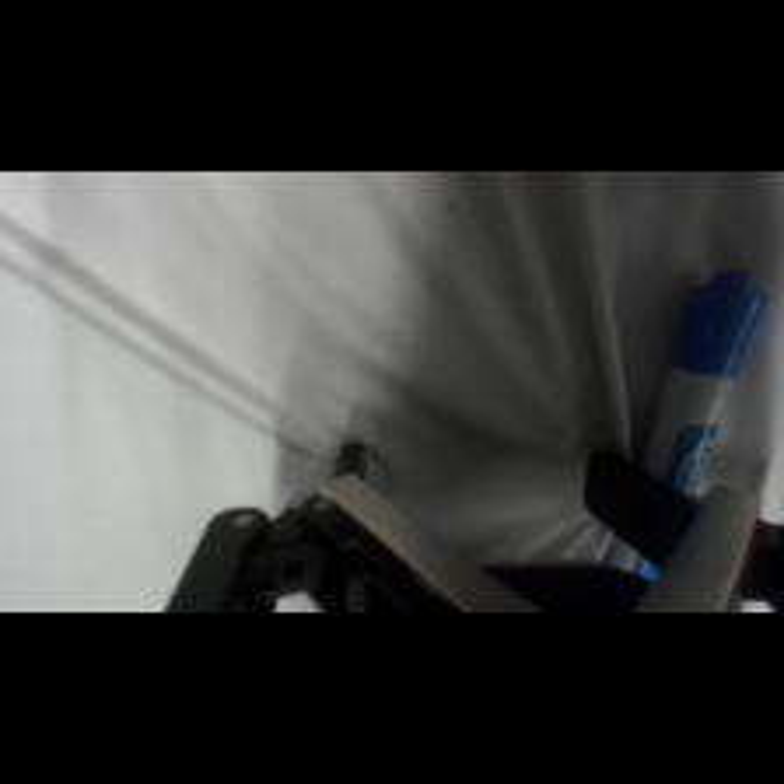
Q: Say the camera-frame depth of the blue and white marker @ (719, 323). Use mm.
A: 118 millimeters
